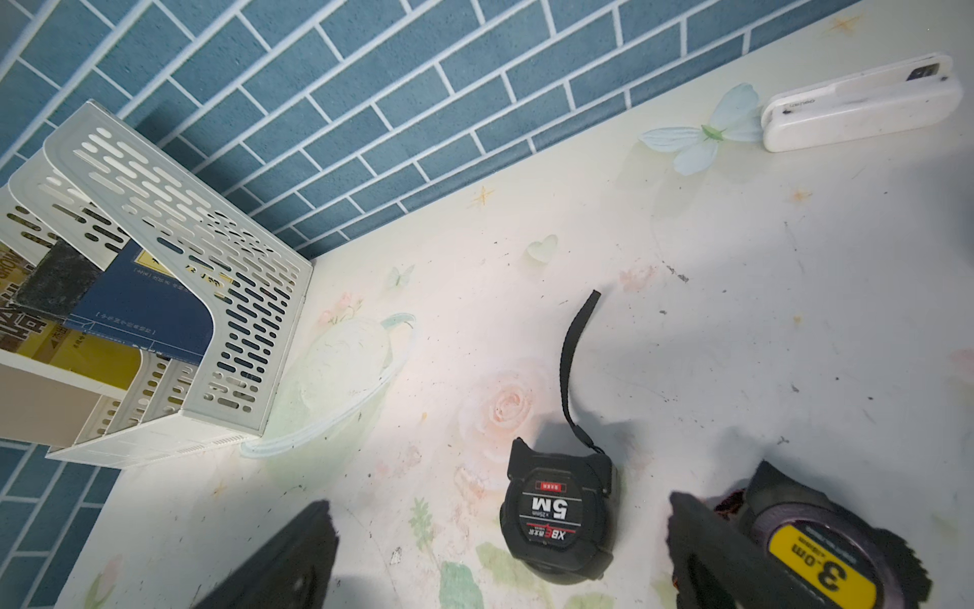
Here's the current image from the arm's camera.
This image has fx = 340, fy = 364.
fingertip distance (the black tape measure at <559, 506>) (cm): 12.9
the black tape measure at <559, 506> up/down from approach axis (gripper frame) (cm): down 9.8
